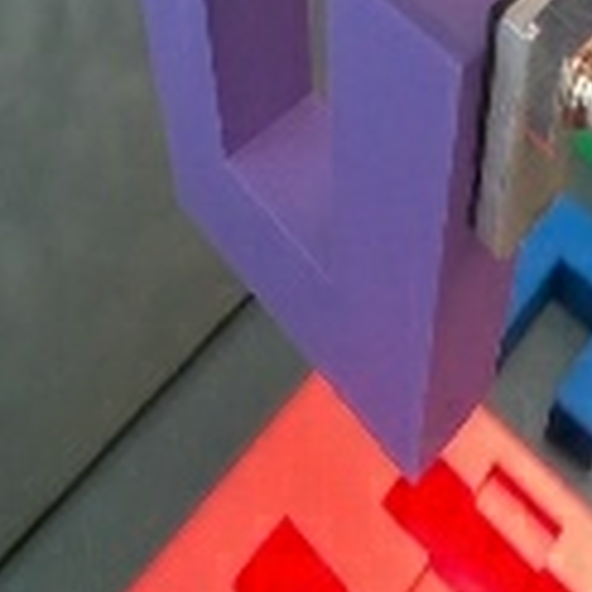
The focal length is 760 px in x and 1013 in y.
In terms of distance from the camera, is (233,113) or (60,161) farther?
(60,161)

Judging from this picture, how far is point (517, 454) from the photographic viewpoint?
0.362 meters

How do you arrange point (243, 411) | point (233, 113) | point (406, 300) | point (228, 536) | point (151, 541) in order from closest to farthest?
point (406, 300) < point (233, 113) < point (228, 536) < point (151, 541) < point (243, 411)

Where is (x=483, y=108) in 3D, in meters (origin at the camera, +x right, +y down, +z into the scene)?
(0.033, -0.024, 0.128)

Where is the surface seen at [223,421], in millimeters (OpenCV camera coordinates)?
(-41, 56, 456)

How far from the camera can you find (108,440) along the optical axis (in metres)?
0.451

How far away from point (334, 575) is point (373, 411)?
0.559ft

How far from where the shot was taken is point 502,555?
361 mm

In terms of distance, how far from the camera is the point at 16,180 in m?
0.426

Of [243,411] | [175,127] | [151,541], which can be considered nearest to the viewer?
[175,127]

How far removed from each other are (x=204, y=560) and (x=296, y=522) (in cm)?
4.4

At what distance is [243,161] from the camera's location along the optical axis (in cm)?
20.5

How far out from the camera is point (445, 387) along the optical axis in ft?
0.577

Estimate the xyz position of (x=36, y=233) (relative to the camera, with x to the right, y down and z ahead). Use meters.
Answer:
(-0.140, -0.026, 0.431)

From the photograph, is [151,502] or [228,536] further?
[151,502]

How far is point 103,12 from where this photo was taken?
446mm

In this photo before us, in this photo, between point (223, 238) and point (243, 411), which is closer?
point (223, 238)

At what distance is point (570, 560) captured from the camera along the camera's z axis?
1.097 ft

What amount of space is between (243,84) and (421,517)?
0.234 meters

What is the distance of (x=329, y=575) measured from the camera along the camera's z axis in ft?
1.158

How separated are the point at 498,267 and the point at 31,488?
1.103 feet

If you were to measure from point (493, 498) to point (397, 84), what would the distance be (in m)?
0.265

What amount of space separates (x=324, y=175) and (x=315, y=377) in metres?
0.202
